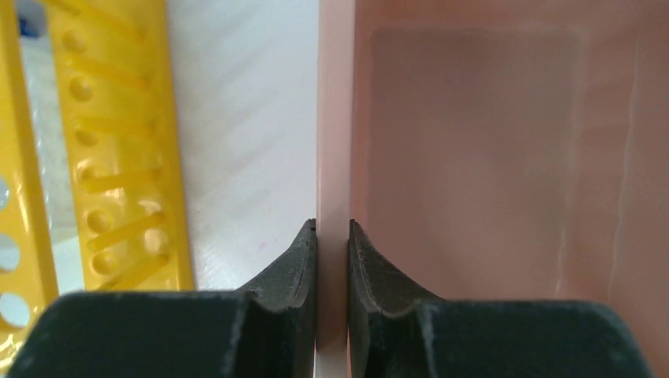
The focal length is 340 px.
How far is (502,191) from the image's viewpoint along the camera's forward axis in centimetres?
26.6

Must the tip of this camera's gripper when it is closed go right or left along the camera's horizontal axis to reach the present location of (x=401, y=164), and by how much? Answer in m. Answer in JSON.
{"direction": "right", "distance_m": 0.050}

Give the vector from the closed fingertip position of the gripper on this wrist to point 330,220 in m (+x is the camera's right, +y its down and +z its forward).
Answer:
(-0.001, -0.007, -0.038)

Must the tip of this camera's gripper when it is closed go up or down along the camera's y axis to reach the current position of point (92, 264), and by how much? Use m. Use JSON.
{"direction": "down", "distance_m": 0.037}

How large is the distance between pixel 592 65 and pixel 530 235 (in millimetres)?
134

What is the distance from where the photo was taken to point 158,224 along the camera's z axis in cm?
24.5

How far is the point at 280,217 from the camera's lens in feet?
0.87

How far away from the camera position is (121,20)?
0.23 metres

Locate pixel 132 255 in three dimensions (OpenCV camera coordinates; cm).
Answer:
(-14.7, 4.8, 24.3)

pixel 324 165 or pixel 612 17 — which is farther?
pixel 612 17

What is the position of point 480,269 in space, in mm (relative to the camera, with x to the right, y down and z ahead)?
(114, 65, 271)

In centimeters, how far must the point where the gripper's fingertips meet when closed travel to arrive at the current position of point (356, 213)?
11.1

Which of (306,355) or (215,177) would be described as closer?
(306,355)

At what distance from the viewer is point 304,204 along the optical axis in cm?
26.3

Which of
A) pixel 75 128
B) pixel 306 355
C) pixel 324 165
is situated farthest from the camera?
pixel 75 128

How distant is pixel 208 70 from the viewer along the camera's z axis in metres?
0.25

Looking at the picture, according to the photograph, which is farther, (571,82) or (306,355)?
(571,82)

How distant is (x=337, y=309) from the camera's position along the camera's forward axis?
10.9cm

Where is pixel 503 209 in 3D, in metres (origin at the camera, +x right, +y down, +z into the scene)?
(0.132, 0.016, 0.268)

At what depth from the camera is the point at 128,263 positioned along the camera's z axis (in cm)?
24.2

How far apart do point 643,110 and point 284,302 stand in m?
0.27

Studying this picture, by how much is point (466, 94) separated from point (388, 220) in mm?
111

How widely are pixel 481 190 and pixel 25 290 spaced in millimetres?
291

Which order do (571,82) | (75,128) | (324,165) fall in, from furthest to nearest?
(571,82) > (75,128) > (324,165)

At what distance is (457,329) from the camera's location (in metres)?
0.03

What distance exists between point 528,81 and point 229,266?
10.63 inches

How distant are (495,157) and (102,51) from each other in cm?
28.8
